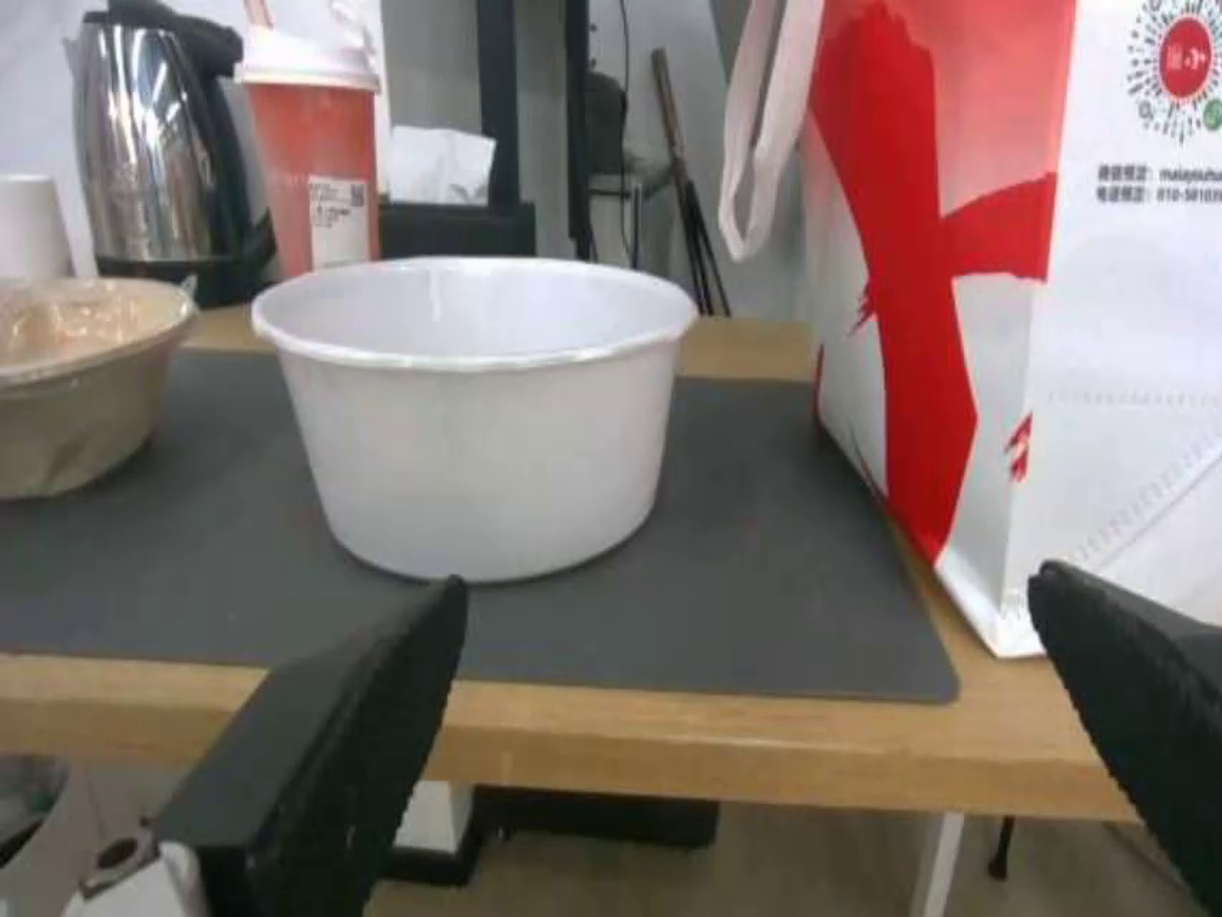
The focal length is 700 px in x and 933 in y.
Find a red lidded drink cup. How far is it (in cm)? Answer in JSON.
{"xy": [310, 149], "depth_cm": 45.8}
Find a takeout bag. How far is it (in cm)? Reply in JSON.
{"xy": [1119, 289], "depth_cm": 28.6}
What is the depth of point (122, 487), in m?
0.41
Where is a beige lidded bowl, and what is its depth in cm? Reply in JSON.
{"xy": [81, 376], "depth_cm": 36.6}
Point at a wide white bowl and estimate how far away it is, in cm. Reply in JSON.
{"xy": [481, 409], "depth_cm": 30.2}
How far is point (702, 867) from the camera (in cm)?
126.7
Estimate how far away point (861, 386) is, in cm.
38.7
